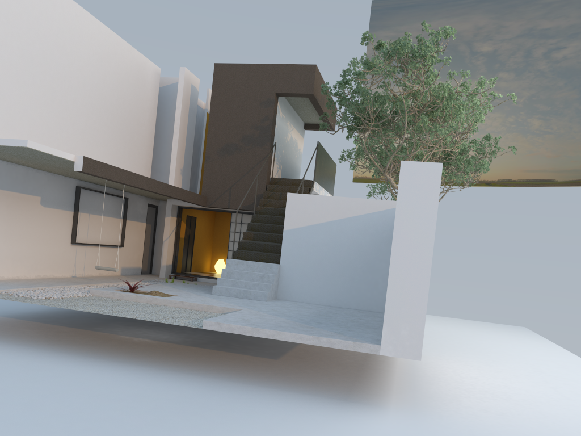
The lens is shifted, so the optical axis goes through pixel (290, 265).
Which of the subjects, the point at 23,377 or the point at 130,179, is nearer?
the point at 23,377

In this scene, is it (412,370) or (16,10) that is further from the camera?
(16,10)

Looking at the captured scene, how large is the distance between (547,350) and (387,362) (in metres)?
5.86

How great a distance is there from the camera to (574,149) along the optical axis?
19.8m

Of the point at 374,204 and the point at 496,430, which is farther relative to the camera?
the point at 374,204

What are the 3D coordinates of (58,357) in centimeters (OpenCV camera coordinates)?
(-319, 127, 689)

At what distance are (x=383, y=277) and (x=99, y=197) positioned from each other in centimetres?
693

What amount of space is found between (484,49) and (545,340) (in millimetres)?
14018

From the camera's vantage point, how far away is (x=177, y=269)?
14.5m

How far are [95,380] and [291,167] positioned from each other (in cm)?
1038

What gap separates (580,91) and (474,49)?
4.95 m

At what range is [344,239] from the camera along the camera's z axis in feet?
33.5

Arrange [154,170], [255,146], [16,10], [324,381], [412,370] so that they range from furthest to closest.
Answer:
1. [154,170]
2. [255,146]
3. [16,10]
4. [412,370]
5. [324,381]

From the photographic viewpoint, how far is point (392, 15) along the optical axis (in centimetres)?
2402

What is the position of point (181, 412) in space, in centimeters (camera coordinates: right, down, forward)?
(-113, 152, 520)

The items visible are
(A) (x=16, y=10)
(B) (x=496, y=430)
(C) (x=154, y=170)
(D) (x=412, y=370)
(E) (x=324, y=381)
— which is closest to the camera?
(B) (x=496, y=430)

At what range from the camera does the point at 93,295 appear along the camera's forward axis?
885 centimetres

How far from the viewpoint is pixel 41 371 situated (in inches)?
242

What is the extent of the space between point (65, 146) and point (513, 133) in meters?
18.1

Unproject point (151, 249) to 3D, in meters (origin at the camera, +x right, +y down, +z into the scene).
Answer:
(-4.08, -0.47, 14.69)

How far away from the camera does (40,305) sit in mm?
11193

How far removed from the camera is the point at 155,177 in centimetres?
1480

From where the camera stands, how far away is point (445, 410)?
20.6ft
